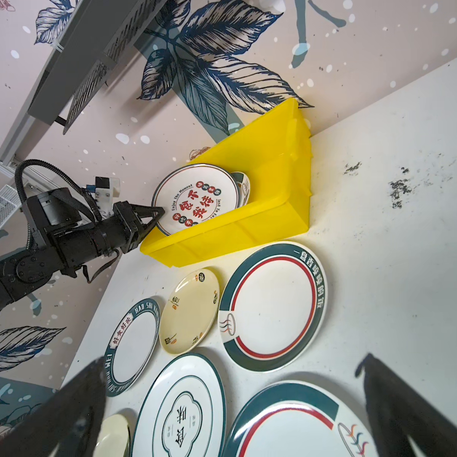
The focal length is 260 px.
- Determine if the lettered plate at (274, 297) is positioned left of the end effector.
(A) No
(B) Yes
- A
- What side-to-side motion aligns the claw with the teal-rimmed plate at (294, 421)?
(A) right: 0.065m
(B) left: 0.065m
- A
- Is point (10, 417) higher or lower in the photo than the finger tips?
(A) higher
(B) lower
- B
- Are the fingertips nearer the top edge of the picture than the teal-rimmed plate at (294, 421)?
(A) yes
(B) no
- A
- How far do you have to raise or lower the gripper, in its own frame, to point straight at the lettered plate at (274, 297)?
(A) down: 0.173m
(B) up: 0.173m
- A
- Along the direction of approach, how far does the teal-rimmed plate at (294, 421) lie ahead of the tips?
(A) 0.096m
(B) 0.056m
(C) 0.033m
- A
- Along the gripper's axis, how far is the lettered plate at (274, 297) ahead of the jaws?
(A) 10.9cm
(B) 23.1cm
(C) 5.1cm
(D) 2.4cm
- B
